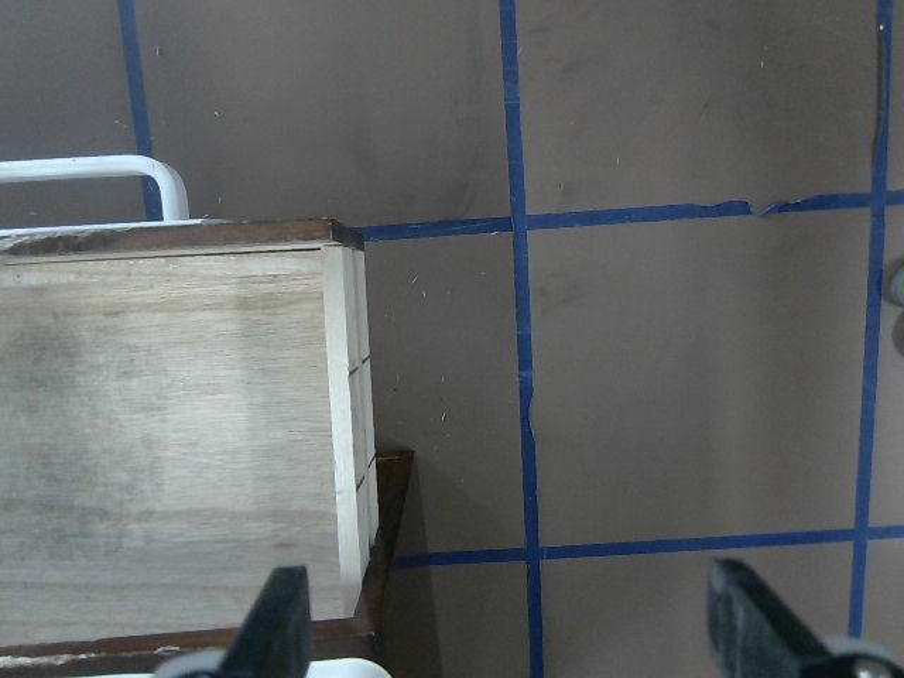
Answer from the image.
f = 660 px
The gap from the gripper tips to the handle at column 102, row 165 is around twenty-five centimetres.
